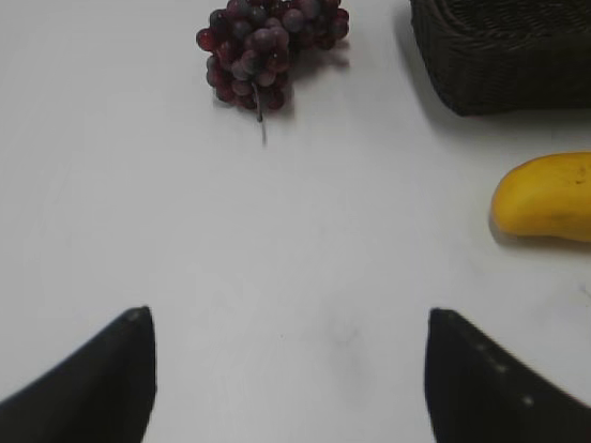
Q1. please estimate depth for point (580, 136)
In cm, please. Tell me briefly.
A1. The z-distance from the camera to point (580, 136) is 46.2 centimeters.

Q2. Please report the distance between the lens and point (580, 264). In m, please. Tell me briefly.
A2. Measured from the camera, point (580, 264) is 0.399 meters away.

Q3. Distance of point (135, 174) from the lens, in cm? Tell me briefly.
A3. Along the camera's viewing axis, point (135, 174) is 43.9 centimeters out.

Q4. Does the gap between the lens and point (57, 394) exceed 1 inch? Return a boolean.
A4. true

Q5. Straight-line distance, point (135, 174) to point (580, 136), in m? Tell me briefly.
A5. The distance of point (135, 174) from point (580, 136) is about 0.383 meters.

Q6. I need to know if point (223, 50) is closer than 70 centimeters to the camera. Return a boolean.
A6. true

